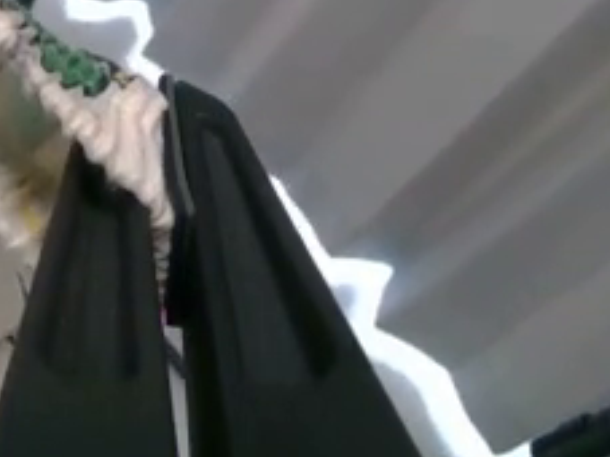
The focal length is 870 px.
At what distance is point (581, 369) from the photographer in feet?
4.35

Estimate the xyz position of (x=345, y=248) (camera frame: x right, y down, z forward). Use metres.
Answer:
(0.057, 0.029, 1.464)

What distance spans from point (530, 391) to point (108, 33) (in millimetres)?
866

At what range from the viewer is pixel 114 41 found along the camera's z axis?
148.1 centimetres

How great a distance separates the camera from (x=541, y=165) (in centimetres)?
126.1

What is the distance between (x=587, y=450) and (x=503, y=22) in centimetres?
58.7

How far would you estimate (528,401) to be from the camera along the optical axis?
138.7 centimetres

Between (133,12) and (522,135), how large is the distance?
2.239 ft

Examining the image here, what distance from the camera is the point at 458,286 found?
1.37 meters

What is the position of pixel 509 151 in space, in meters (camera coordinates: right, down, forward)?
(0.269, -0.109, 1.293)

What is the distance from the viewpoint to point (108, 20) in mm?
1498

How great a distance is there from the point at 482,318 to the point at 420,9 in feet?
1.50

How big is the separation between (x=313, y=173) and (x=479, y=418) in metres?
0.44

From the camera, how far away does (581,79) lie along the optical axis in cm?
120.4

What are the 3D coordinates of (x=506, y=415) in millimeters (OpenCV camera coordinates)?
(278, 266, 1414)

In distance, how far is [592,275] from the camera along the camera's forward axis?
1283mm

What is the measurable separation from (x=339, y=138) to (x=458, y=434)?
47.5cm

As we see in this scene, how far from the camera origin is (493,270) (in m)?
1.33
